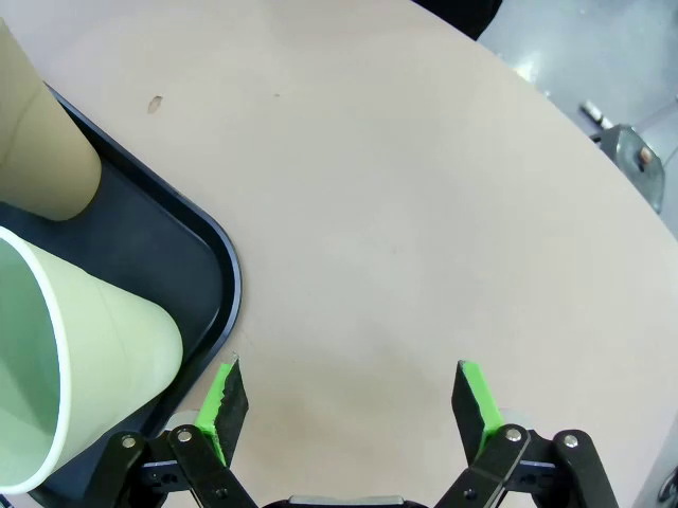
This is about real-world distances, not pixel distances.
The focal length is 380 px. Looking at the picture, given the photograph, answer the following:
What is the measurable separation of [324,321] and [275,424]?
77mm

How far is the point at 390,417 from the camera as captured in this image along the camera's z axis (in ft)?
0.808

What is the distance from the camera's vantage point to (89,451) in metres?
0.210

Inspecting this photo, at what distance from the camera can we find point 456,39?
30.9cm

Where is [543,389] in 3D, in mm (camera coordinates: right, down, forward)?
(160, 99, 264)

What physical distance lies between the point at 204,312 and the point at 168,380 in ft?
0.165

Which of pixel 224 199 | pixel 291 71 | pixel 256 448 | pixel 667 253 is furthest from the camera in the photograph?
pixel 667 253

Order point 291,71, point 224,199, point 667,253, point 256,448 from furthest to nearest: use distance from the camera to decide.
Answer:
point 667,253, point 291,71, point 224,199, point 256,448

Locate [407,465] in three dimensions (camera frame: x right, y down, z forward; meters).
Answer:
(0.046, 0.141, 0.242)

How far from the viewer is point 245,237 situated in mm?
253

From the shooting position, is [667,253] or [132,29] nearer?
[132,29]

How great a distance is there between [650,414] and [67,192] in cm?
53.9

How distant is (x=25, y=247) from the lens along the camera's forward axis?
3.34 inches

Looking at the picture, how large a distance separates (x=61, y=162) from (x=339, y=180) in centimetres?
19.0

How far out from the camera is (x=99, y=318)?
113 millimetres

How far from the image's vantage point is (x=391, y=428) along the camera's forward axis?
0.804ft

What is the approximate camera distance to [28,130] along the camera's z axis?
141 mm

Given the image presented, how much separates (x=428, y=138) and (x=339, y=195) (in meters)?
0.088

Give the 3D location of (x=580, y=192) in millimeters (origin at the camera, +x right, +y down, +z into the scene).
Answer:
(217, -66, 299)

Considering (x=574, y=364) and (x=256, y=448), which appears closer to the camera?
(x=256, y=448)

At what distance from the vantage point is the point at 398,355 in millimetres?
254

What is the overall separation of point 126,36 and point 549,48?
1.695 metres

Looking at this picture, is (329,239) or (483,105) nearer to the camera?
(329,239)
